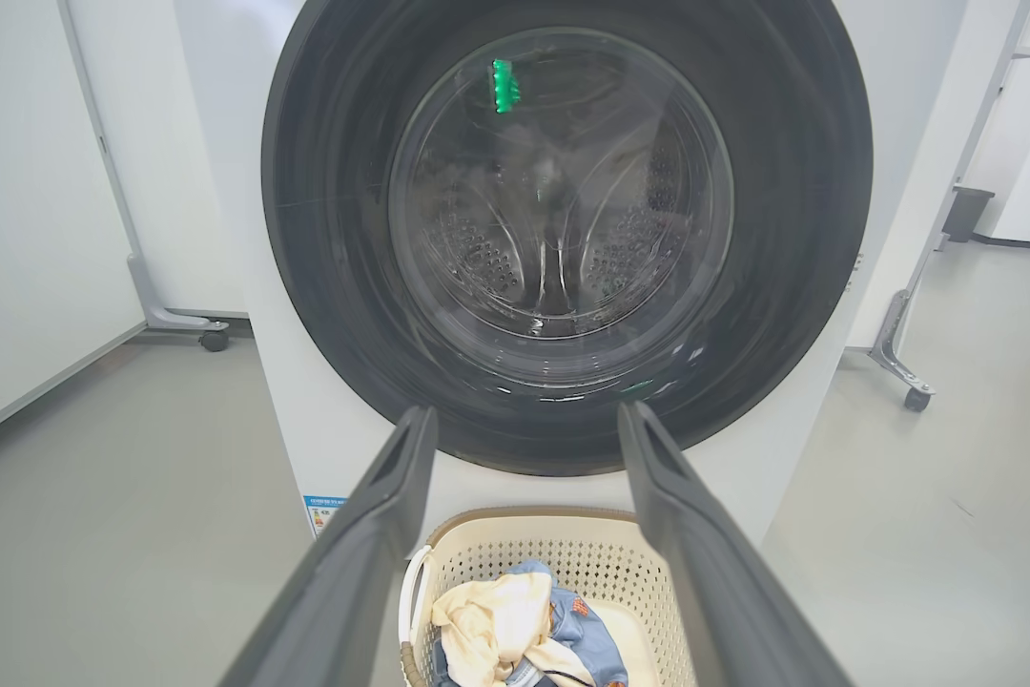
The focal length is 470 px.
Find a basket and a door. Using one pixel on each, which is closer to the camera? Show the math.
Basket: at (566, 563), depth ~ 57.2 cm
Door: at (794, 191), depth ~ 35.6 cm
Comparison: 35.6 < 57.2
Closer: door
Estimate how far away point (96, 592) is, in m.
0.574
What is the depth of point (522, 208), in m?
0.434
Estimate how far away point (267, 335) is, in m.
0.458
